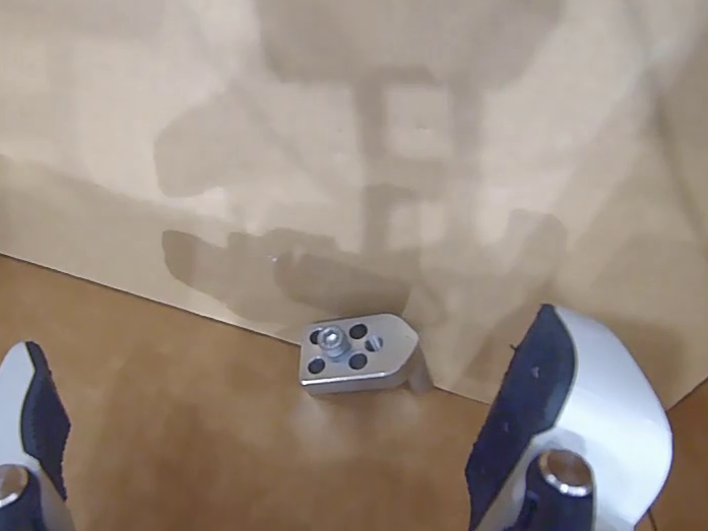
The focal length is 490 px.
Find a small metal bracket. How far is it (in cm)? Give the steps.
Location: (359, 350)
Edge pixels: (300, 354), (422, 352)
Apparent size = sqrt((422 - 300)^2 + (354 - 352)^2) = 122 px
Actual size: about 4.3 cm
Depth = focal length * actual size / apparent size = 490 * 4.3 / 122 = 17.3 cm
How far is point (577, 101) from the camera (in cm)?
11.9
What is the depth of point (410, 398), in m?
0.186
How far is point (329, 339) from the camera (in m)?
0.171
